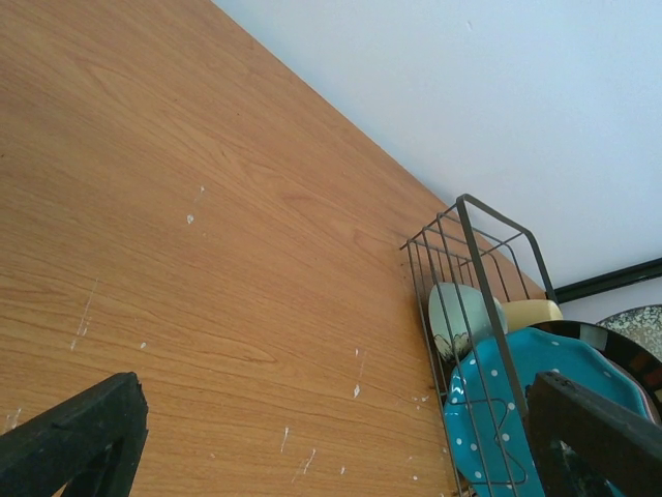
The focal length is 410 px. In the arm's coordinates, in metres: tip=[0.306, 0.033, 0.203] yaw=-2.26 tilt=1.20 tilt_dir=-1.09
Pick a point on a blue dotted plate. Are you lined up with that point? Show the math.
Blue dotted plate: pixel (539, 351)
Spot straight below the gripper: (69, 464)
Offset right in the image: about 0.384 m
Offset up in the image: about 0.130 m
Image right, in the arm's axes = (cos(yaw), sin(yaw)) = (cos(-2.26), sin(-2.26)) = (-0.636, -0.772)
Image up, in the arm's axes = (-sin(yaw), cos(yaw)) = (0.772, -0.636)
Move = offset right * image right + offset up * image up = 0.384 * (-0.636, -0.772) + 0.130 * (0.772, -0.636) = (-0.144, -0.379) m
New position = tip + move = (0.306, 0.033) + (-0.144, -0.379) = (0.162, -0.346) m
Length of the move = sqrt((-0.144)^2 + (-0.379)^2) = 0.405 m
Lined up (within 0.02 m)? 0.405 >= 0.02, so no
